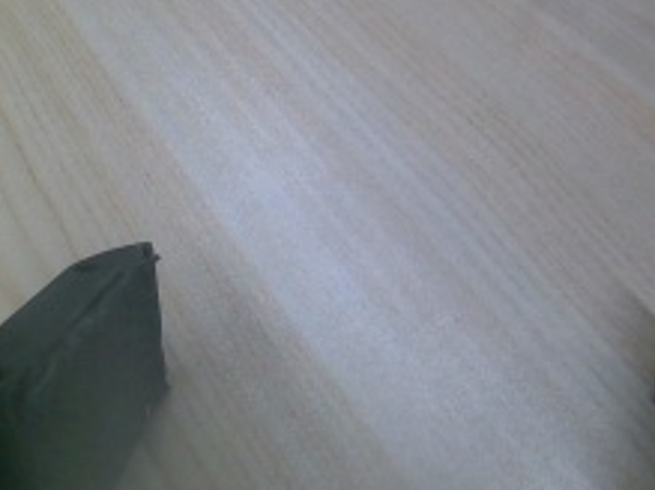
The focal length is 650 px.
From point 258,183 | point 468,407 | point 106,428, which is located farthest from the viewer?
point 258,183

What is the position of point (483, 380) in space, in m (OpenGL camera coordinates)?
(0.024, -0.021, -0.101)

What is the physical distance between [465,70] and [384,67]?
16mm

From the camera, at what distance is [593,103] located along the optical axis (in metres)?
0.12

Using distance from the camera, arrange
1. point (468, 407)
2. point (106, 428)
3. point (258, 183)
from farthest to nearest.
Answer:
point (258, 183) → point (468, 407) → point (106, 428)

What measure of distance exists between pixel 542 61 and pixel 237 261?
0.243 feet

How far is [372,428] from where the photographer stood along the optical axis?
9.8cm

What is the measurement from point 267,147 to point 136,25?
45mm

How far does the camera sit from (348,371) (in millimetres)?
102

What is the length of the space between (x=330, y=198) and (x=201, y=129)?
0.03 m

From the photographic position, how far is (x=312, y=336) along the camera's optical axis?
0.11m

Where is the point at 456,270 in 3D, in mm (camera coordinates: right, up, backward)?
(22, -4, -110)

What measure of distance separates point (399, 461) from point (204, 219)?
53mm

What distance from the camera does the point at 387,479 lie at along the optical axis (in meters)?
0.10

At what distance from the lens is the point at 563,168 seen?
11.8cm

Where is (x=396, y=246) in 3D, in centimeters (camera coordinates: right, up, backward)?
(1.2, 0.0, -11.2)

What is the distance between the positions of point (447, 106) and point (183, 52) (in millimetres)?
56

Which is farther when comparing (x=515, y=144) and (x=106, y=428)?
(x=515, y=144)

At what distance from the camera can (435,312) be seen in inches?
4.18

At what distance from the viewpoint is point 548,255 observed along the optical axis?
0.362 feet

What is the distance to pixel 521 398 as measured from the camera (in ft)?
0.33

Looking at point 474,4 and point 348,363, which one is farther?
point 474,4

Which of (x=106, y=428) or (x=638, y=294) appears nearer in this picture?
(x=106, y=428)
